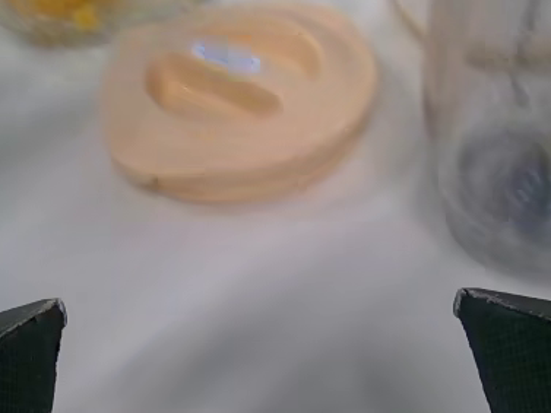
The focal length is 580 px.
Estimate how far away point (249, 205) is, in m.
0.24
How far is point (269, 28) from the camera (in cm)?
29.3
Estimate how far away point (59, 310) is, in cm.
10.3
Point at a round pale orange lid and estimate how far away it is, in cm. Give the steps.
Pixel: (238, 102)
Edge pixels: (102, 116), (376, 90)
Apparent size = √((376 - 102)² + (116 - 90)²) = 275 px
Physical size ≈ 12.5 cm
Depth = focal length × physical size / apparent size = 580 × 12.5 / 275 = 26.4 cm
